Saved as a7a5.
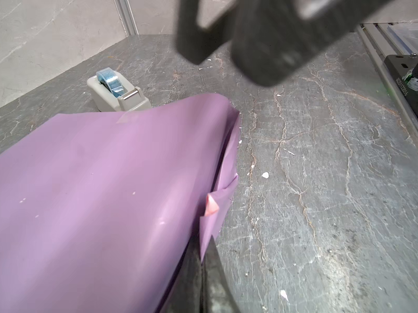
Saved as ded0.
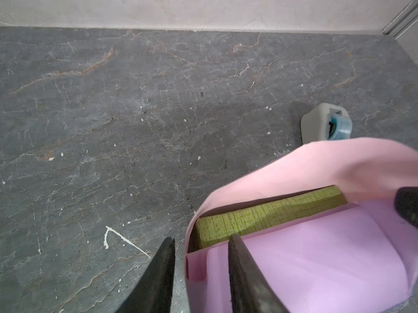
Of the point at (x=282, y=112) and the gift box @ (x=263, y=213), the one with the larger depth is the point at (x=282, y=112).
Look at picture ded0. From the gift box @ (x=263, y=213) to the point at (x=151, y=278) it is 3.7 in.
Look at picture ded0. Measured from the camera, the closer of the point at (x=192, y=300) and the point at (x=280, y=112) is the point at (x=192, y=300).
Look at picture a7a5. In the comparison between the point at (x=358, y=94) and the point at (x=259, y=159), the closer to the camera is the point at (x=259, y=159).
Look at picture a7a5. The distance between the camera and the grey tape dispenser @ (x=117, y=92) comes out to 10.7 in.
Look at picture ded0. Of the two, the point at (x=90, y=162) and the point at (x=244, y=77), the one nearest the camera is the point at (x=90, y=162).
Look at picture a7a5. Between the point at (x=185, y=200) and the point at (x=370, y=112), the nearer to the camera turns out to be the point at (x=185, y=200).
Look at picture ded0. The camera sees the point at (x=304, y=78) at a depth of 15.3 in.
